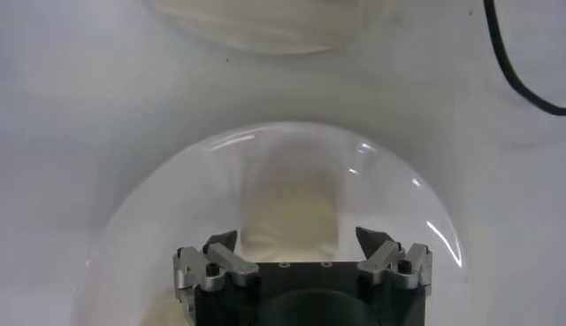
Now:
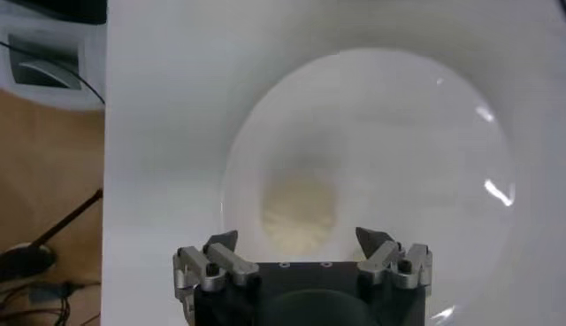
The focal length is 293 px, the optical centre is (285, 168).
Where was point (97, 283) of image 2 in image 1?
out of view
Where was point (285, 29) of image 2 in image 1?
[172, 95]
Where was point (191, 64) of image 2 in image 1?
[43, 142]
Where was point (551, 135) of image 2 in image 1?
[505, 211]
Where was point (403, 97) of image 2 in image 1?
[326, 177]
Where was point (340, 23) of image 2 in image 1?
[244, 86]
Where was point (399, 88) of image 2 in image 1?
[319, 166]
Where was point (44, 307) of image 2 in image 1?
out of view
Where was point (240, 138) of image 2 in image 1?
[103, 245]
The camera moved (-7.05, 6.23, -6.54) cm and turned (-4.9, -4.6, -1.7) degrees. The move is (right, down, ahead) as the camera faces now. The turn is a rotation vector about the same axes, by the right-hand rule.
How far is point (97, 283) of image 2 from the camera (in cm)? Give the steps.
In image 1: out of view, so can't triangulate
Depth by eye ≈ 102.1 cm
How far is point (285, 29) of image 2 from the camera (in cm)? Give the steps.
In image 1: (172, 95)
Lens distortion: small
Without the rotation = (172, 95) rotated by (4.9, 4.6, 1.7) degrees = (198, 67)
Disparity in x = 198 - 285 = -87 px
Pixels from centre = 198 - 285 = -87 px
Depth = (focal length * move right - pixels from centre * move ahead) / disparity = (293 * (-7.05) - (-87) * (-6.54)) / (-87) = (-2065.65 - 568.98) / (-87) = -2634.63 / (-87) = 30.3 cm
